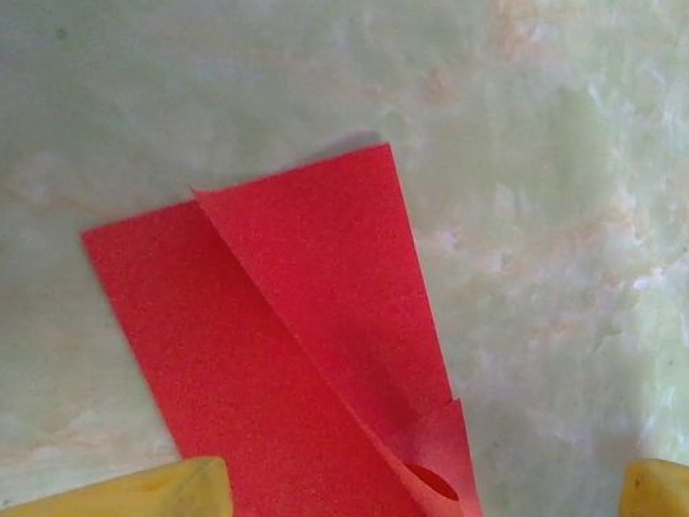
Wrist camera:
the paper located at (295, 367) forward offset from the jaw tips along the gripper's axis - 7 centimeters.
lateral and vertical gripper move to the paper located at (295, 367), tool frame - Left by 4 centimeters; down by 3 centimeters.
